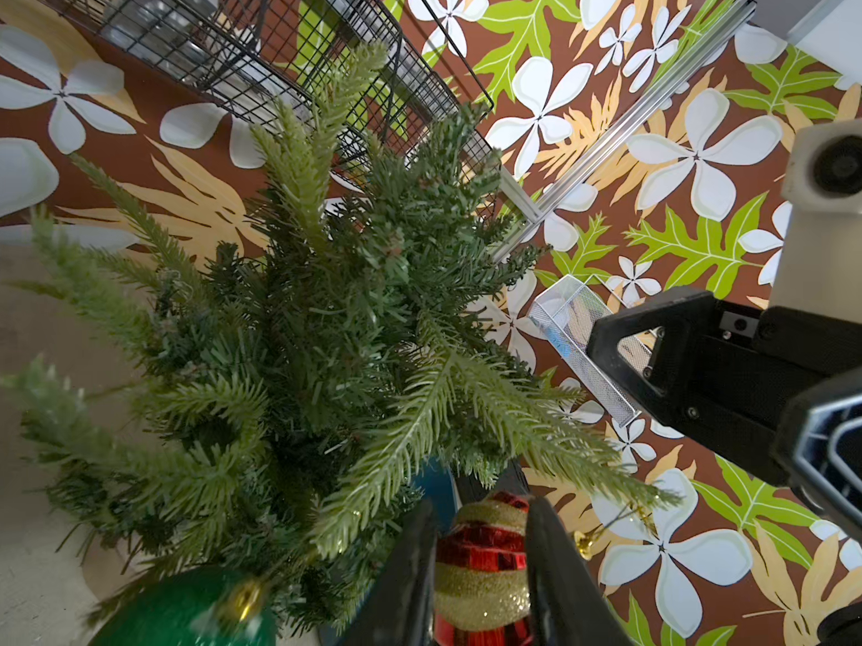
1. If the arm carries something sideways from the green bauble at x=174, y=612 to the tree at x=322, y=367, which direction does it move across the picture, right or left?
Right
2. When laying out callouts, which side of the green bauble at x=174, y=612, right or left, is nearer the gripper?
Right
